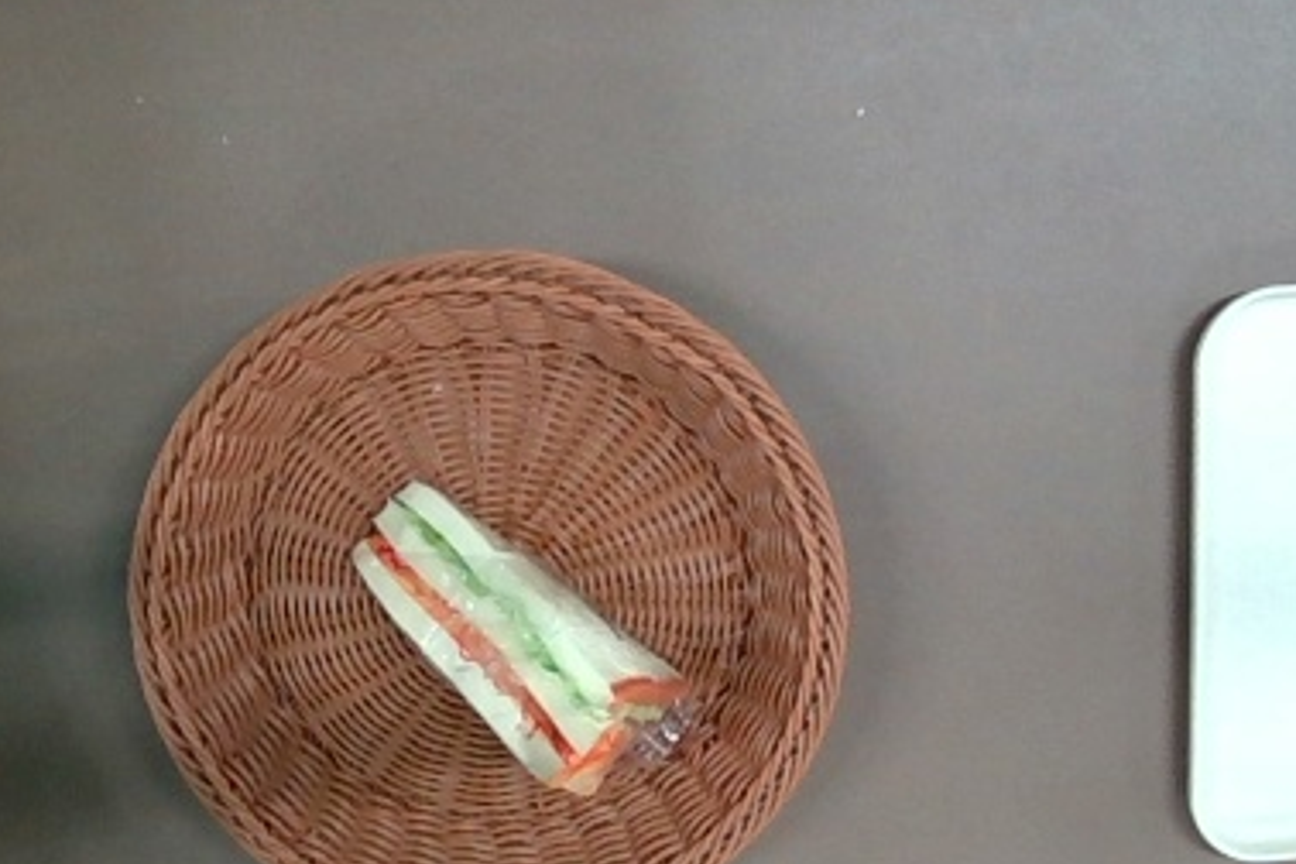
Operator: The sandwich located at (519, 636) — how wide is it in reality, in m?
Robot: 0.057 m or so.
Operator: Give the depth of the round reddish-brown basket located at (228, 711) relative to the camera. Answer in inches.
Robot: The camera is 22.5 in from the round reddish-brown basket located at (228, 711).
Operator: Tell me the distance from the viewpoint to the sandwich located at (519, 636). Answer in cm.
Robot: Depth: 50.5 cm.
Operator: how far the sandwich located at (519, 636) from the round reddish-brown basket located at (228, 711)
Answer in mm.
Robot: 153 mm or so.
